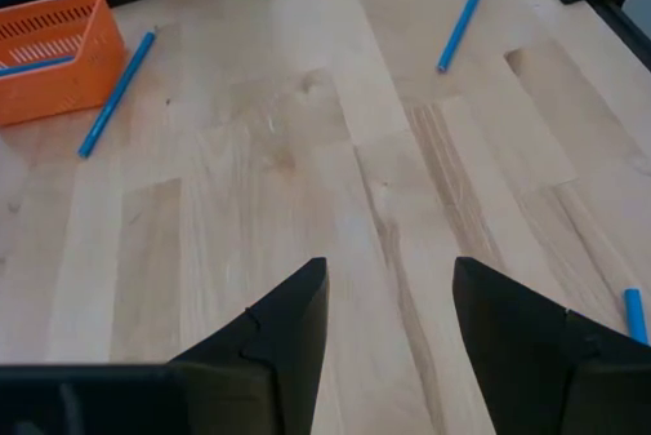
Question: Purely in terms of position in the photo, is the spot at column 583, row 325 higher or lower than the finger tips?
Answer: lower

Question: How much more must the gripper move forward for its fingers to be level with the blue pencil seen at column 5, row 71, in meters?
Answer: 0.291 m

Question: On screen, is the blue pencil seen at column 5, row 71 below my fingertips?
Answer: no

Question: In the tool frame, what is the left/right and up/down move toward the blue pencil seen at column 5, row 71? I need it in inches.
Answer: 12.8 in to the left; 1.7 in up

